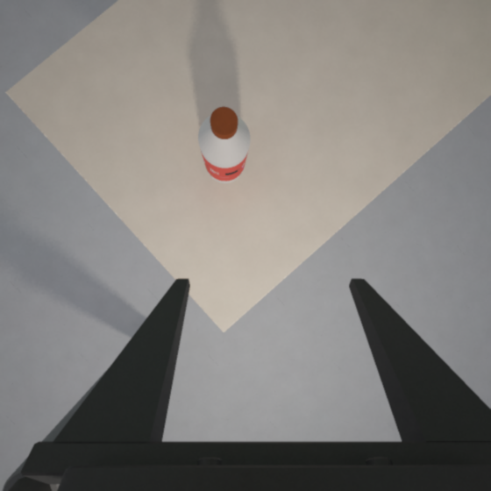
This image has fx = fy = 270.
1. Is pixel (269, 198) at a distance of less than 20 centimetres from the tips of the gripper fingers? (Y/N)
N.
2. How much does the wrist need to advance for the fingertips to be even with the bottle near (224, 145) in cm? A rough figure will do. Say it as you would aloud.
Twenty-four centimetres.
3. How long is a straight line from the fingertips to pixel (171, 111) in cm? A rough figure will do. Say it as you would aloud.
Forty-three centimetres.
4. How far do I need to slide sideways to line up with the bottle near (224, 145) in cm? A rough figure will do. Say it as you would aloud.
Left: three centimetres.
